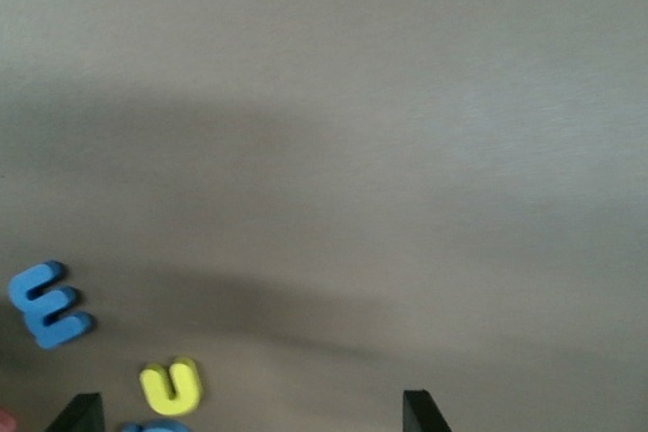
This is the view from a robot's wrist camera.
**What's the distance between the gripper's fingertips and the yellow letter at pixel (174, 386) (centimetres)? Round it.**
~9 cm.

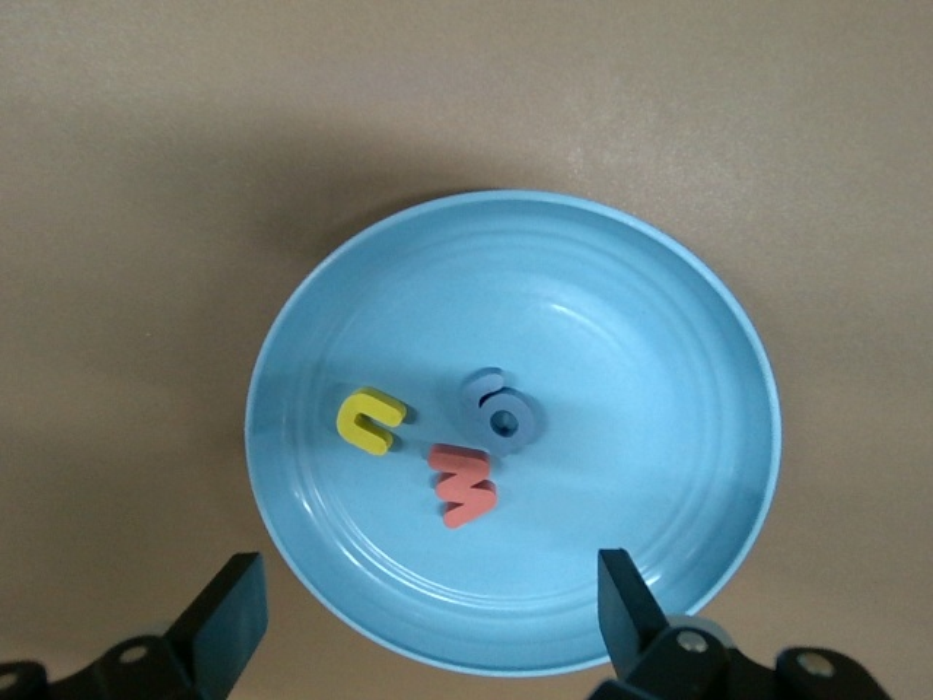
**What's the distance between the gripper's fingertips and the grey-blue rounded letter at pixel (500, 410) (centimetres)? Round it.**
~7 cm.

